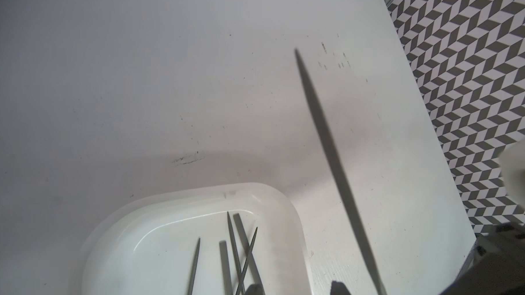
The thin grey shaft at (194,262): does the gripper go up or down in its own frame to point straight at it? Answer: Down.
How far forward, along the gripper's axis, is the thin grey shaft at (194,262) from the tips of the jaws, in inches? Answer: 3.4 in.
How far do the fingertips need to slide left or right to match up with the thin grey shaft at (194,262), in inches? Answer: Left by 3.7 in.
